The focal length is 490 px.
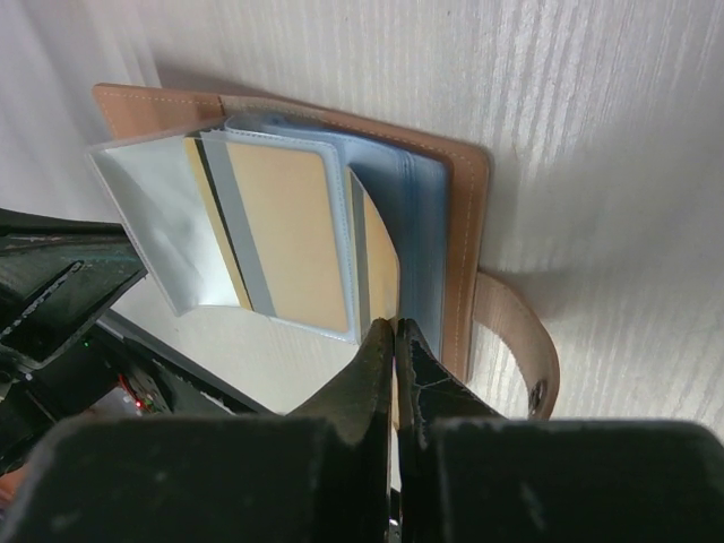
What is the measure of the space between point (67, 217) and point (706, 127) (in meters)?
0.410

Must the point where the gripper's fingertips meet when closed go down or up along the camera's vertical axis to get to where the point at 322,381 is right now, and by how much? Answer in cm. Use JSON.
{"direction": "down", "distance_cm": 4.4}

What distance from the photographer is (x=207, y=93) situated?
18.8 centimetres

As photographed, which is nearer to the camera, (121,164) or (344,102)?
(344,102)

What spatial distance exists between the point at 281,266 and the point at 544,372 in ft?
0.339

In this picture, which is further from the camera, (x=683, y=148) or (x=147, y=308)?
(x=147, y=308)

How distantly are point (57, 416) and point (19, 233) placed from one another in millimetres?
315

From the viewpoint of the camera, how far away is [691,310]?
118mm

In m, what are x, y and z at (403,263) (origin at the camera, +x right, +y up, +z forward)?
(0.014, 0.003, 0.165)

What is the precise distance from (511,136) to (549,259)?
0.037 metres

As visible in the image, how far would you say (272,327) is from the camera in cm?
27.4

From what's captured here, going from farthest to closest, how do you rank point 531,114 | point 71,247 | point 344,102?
point 71,247 → point 344,102 → point 531,114

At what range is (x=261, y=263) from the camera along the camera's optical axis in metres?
0.195

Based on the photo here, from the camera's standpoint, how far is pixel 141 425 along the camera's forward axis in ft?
0.115

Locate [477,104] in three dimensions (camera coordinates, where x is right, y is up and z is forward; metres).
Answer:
(0.030, 0.043, 0.125)

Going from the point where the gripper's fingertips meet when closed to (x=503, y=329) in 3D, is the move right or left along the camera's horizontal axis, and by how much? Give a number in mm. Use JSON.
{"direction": "right", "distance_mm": 37}

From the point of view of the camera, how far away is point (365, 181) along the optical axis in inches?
6.04

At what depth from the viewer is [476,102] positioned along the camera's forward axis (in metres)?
0.125

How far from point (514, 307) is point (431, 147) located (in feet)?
0.183

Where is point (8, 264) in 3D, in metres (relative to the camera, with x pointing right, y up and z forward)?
(-0.154, 0.003, 0.225)

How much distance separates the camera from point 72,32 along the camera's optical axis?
229mm

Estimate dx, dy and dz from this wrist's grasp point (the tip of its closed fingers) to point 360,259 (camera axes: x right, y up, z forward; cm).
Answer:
(-1.1, 2.1, 2.3)

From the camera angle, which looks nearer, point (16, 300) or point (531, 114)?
point (531, 114)

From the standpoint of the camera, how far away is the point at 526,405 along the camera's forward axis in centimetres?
17.5

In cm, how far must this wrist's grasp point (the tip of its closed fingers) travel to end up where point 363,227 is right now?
3.5

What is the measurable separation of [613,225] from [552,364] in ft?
0.159

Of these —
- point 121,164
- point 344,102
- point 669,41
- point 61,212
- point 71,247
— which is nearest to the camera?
point 669,41
